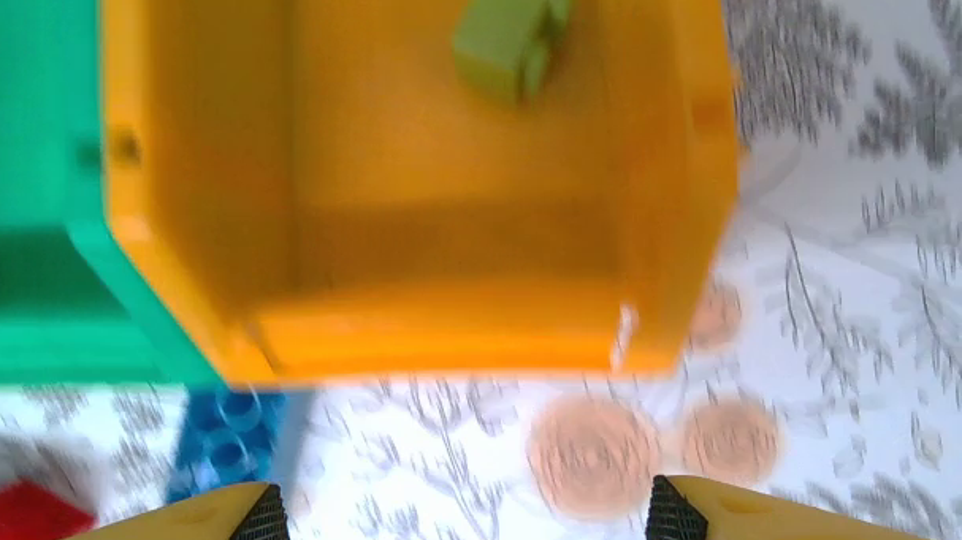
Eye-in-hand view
Suppose each object is pasted where the other one was. Is the lime green brick at (512, 26) now to the right or left of the blue lego at (235, 431)?
Left

If you scanned the image starting at its right edge, which would you reach last, the blue lego at (235, 431) or the lime green brick at (512, 26)?
The blue lego

